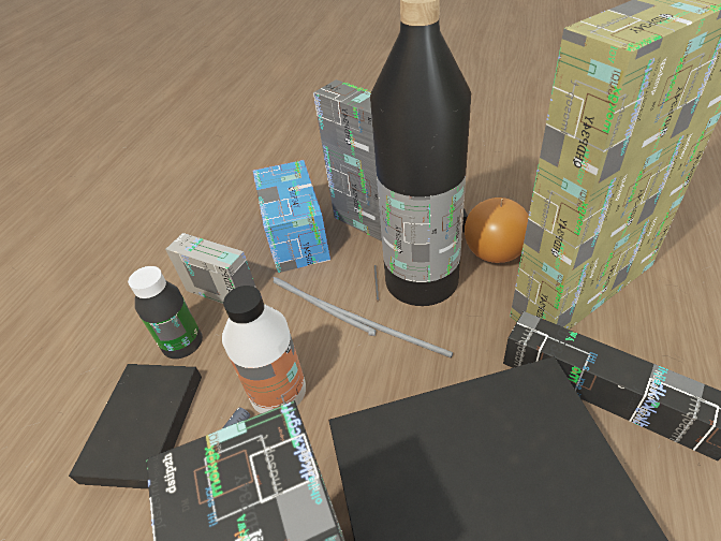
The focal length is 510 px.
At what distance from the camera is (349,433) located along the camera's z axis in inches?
16.52

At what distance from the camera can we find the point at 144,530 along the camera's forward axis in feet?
1.422

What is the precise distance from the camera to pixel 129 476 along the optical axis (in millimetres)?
447

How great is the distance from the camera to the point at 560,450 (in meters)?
0.390

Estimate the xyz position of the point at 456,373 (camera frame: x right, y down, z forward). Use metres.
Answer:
(0.098, 0.104, 0.508)

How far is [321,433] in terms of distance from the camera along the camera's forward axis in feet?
1.567

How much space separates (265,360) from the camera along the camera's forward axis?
0.432 m

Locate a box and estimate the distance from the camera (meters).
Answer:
[291, 216], 0.588 meters

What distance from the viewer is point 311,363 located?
0.534 meters

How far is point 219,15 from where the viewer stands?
4.258 feet

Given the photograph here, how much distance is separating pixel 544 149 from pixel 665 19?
0.115 m

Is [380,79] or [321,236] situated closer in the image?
[380,79]

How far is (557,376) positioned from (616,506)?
0.112 metres

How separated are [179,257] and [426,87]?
1.088ft

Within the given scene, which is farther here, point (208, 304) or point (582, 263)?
point (208, 304)

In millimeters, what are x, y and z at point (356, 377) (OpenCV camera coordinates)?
(-3, 109, 516)

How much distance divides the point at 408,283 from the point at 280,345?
0.573 feet

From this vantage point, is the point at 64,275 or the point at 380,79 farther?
the point at 64,275

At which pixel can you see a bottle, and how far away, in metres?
(164, 313), 0.507 metres
